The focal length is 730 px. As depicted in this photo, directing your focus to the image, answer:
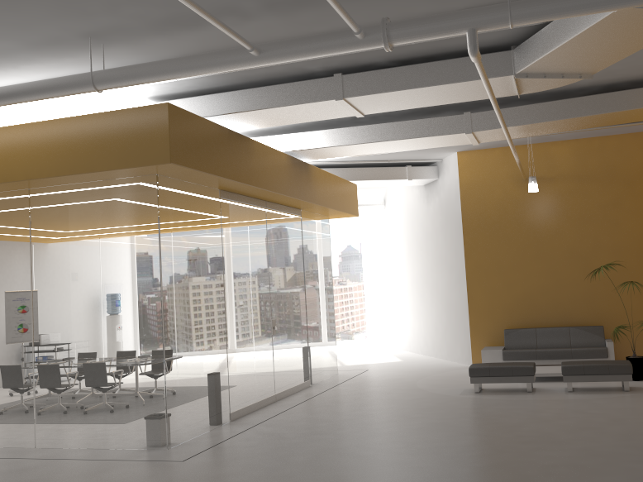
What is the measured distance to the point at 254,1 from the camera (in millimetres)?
6833

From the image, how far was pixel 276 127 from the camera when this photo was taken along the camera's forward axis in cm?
1222

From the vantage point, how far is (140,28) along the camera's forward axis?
290 inches

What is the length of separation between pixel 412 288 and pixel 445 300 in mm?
2255

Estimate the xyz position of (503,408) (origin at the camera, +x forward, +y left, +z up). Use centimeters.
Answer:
(1007, -250, -230)

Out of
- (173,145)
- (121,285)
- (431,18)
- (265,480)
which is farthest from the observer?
(121,285)

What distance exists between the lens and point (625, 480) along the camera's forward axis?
629 centimetres

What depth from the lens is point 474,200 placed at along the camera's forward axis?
604 inches

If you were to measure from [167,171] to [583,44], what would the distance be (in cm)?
486

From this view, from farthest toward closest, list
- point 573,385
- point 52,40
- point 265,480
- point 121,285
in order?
point 573,385 > point 121,285 > point 52,40 > point 265,480

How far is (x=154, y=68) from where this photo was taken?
7298 mm

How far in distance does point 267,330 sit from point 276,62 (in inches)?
229

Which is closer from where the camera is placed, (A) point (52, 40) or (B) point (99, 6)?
(B) point (99, 6)

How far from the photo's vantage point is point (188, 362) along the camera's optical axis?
9329 mm

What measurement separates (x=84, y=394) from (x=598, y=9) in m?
7.15

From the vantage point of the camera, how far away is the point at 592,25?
6840 millimetres

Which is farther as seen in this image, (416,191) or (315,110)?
(416,191)

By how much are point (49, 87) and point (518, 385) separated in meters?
8.54

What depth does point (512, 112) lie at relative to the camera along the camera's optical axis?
1089 cm

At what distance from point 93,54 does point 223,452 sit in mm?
4678

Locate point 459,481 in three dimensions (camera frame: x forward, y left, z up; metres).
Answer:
(6.57, -1.24, -2.15)

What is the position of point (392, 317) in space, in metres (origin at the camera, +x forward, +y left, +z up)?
(20.48, -2.00, -2.14)

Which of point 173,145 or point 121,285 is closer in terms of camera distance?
point 173,145
